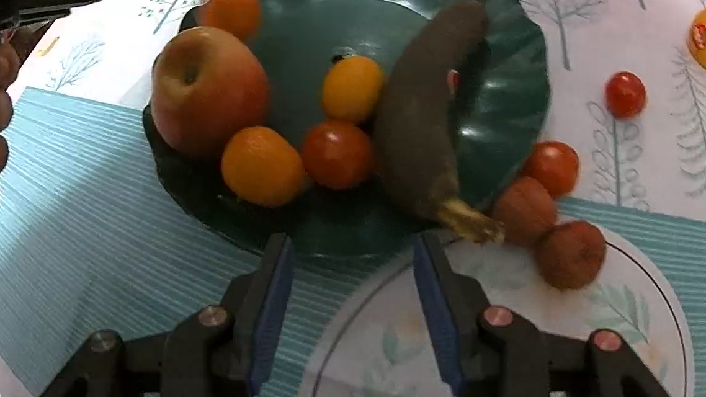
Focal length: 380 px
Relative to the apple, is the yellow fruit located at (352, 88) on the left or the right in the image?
right
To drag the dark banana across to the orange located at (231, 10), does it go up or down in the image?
up
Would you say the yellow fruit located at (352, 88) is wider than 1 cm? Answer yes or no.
yes
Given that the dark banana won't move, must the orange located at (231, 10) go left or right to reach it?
right
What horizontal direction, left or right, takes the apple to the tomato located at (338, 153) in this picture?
right
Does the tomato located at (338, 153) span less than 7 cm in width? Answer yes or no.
yes
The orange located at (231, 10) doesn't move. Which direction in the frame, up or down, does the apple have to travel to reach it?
up
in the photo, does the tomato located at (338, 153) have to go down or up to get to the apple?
up
